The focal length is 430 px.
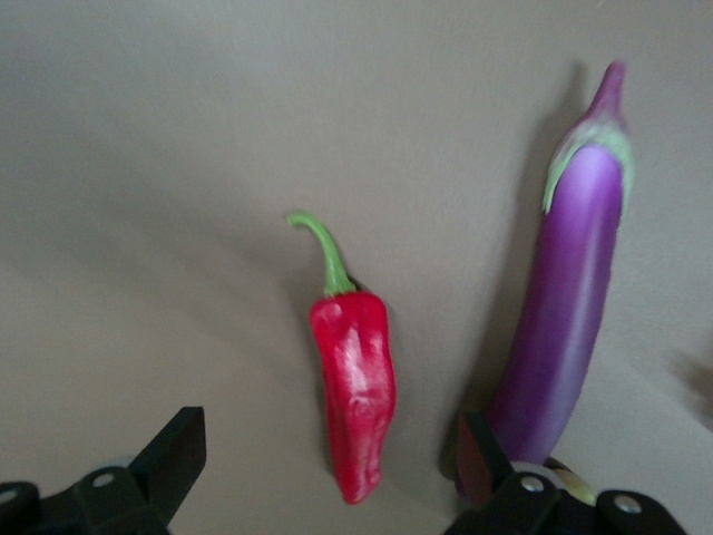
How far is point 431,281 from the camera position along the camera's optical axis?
247mm

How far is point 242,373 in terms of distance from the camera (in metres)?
0.261

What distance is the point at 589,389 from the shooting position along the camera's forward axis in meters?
0.263

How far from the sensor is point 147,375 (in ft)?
0.857

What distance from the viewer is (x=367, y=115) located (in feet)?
0.732

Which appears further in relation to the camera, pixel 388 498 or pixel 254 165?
pixel 388 498

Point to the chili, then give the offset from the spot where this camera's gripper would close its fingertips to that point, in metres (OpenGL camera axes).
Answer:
(355, 391), offset (0.008, 0.000, -0.062)

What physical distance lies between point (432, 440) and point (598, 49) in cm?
23.8

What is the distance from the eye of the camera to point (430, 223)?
0.780 ft

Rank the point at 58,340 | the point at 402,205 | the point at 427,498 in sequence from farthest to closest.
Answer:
1. the point at 427,498
2. the point at 58,340
3. the point at 402,205

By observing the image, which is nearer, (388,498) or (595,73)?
(595,73)

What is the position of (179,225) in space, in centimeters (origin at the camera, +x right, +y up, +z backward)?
(-10.0, 2.6, -23.8)

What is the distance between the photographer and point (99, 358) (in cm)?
25.9

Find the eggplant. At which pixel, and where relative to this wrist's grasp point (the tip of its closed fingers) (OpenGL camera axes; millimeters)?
(563, 323), offset (115, 36, -57)

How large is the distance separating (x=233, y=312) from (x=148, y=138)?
0.104 m

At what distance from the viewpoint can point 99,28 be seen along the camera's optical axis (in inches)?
8.43

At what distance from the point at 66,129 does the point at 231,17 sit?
4.15 inches

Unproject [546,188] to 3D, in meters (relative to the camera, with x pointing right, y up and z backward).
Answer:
(0.097, 0.044, -0.224)

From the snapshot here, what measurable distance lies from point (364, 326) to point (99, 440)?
7.61 inches
